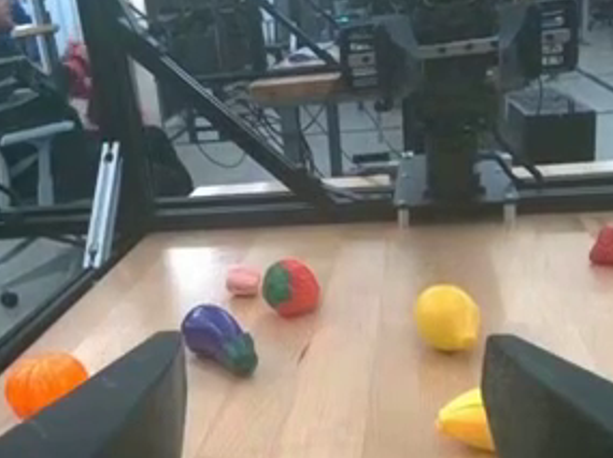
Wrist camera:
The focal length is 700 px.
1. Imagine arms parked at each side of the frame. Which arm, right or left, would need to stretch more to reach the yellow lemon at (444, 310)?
Left.
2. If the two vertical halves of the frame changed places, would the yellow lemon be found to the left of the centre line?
Yes.
